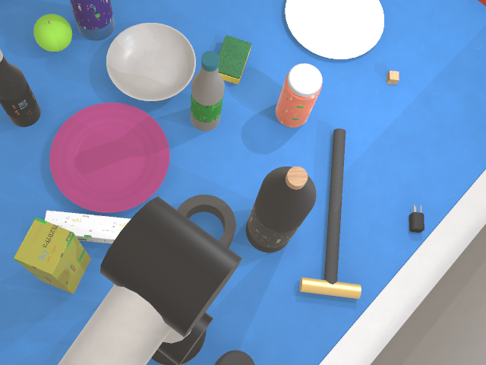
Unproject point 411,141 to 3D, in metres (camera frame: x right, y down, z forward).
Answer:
(0.349, -0.084, 1.261)

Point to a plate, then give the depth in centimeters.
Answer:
[109, 157], 118.3 centimeters

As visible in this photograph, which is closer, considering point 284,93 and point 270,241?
point 270,241

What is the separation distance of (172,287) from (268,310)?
63.1 cm

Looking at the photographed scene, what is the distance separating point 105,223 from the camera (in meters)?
1.108

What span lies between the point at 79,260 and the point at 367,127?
62.9cm

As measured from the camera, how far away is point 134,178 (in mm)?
1174

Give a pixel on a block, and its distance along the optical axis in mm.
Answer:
[392,77], 1282 mm

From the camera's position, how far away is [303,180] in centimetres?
87.6

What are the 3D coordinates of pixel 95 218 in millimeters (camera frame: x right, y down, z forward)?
(-268, 66, 1109)

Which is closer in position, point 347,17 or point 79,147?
point 79,147

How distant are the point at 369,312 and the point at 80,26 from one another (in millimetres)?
1121

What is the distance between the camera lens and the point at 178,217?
21.54 inches

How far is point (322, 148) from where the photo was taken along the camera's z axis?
123.7 centimetres

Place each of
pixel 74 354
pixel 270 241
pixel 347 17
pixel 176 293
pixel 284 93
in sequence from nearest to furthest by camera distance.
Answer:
pixel 176 293 < pixel 74 354 < pixel 270 241 < pixel 284 93 < pixel 347 17

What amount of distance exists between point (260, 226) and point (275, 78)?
1.260 feet

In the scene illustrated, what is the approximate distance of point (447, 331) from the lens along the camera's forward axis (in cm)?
134.1

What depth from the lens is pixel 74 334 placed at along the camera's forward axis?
1.075 m

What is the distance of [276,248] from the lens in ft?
3.688
